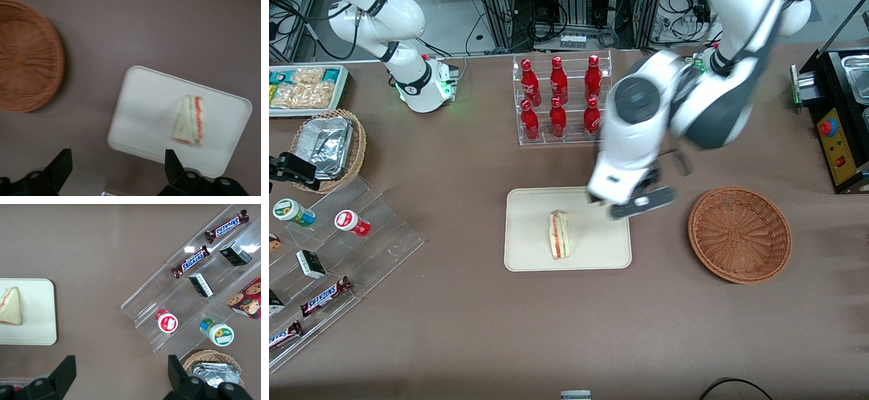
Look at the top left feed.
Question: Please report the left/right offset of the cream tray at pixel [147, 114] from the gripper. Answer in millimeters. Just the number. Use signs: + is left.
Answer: -61

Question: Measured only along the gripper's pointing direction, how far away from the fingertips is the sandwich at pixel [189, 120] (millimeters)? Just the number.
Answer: 290

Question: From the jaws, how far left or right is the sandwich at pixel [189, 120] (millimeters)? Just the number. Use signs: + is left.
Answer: -183

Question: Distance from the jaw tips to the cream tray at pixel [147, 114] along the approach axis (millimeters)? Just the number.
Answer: 313

